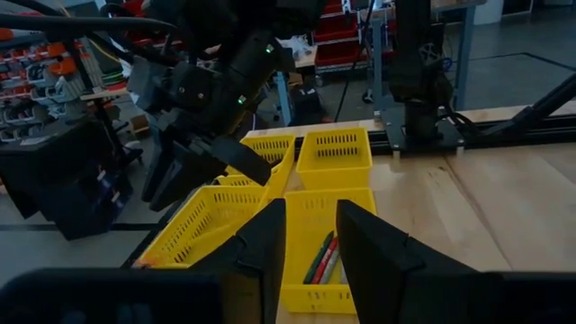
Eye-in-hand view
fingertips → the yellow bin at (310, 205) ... 28.0 centimeters
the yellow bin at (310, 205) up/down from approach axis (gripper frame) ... down 12.8 centimeters
